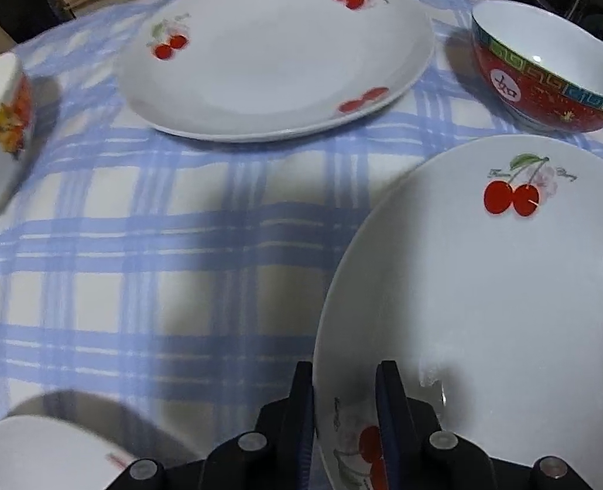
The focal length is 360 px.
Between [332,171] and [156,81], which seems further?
[156,81]

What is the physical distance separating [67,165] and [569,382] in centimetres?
29.1

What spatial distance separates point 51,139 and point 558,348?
1.047 ft

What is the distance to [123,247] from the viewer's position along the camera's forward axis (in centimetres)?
16.5

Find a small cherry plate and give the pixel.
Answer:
(48,485)

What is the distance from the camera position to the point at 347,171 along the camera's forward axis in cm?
17.0

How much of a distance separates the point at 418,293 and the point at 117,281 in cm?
13.8

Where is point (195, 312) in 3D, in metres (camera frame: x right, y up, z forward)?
(-0.047, -0.029, 0.153)

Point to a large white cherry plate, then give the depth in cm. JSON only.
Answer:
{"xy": [505, 309], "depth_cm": 13.7}

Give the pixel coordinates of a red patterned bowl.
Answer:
(552, 69)

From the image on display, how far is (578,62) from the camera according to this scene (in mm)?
175

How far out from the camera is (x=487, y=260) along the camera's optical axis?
14.0 centimetres

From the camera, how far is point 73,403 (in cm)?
14.1

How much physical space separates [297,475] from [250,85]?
0.197m

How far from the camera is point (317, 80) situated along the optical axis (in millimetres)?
195

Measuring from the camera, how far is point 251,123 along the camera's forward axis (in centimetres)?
18.5

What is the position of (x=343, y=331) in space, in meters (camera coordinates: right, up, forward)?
(0.014, -0.028, 0.117)

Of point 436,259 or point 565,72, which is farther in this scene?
point 565,72

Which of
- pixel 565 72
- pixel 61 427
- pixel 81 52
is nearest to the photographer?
pixel 61 427

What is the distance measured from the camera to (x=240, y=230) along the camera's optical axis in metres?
0.164
